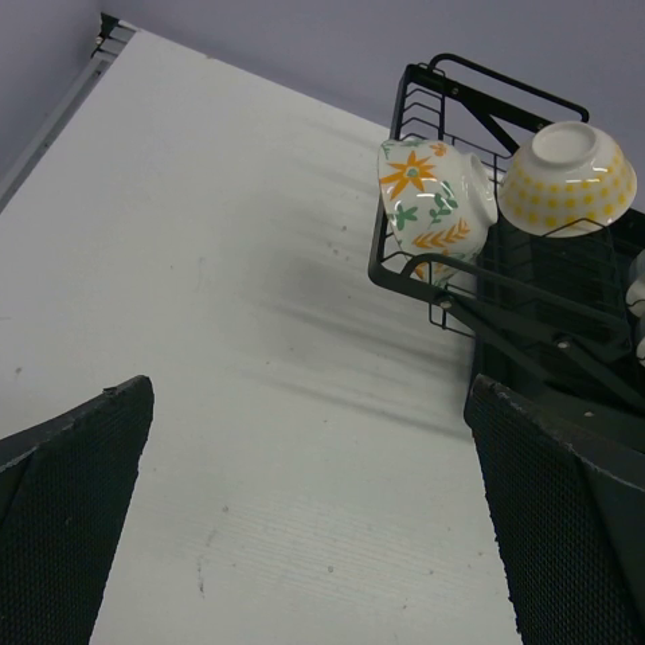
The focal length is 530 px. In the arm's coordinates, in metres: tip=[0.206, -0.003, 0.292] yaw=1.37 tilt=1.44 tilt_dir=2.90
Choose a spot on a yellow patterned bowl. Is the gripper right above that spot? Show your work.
Yellow patterned bowl: at (569, 187)
Spot straight below the gripper: (199, 571)
Offset right in the image ~ 0.246 m
Offset up in the image ~ 0.279 m
Image right, in the arm's axes = (cos(yaw), sin(yaw)) = (cos(1.37), sin(1.37)) = (0.199, 0.980)
Image up, in the arm's axes = (-sin(yaw), cos(yaw)) = (-0.980, 0.199)
Move = offset right * image right + offset up * image up = 0.246 * (0.199, 0.980) + 0.279 * (-0.980, 0.199) = (-0.224, 0.297) m
Goal = tip + move = (0.206, -0.003) + (-0.224, 0.297) = (-0.018, 0.294) m
Distance to move = sqrt((-0.224)**2 + 0.297**2) = 0.372 m
Lined up (within 0.02 m)? 0.372 >= 0.02, so no
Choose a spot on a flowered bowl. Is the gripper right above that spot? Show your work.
Flowered bowl: at (437, 188)
Spot straight below the gripper: (199, 571)
Offset right in the image ~ 0.104 m
Offset up in the image ~ 0.207 m
Image right, in the arm's axes = (cos(yaw), sin(yaw)) = (cos(1.37), sin(1.37)) = (0.199, 0.980)
Image up, in the arm's axes = (-sin(yaw), cos(yaw)) = (-0.980, 0.199)
Move = offset right * image right + offset up * image up = 0.104 * (0.199, 0.980) + 0.207 * (-0.980, 0.199) = (-0.182, 0.143) m
Goal = tip + move = (0.206, -0.003) + (-0.182, 0.143) = (0.024, 0.140) m
Distance to move = sqrt((-0.182)**2 + 0.143**2) = 0.231 m
Lined up (within 0.02 m)? 0.231 >= 0.02, so no
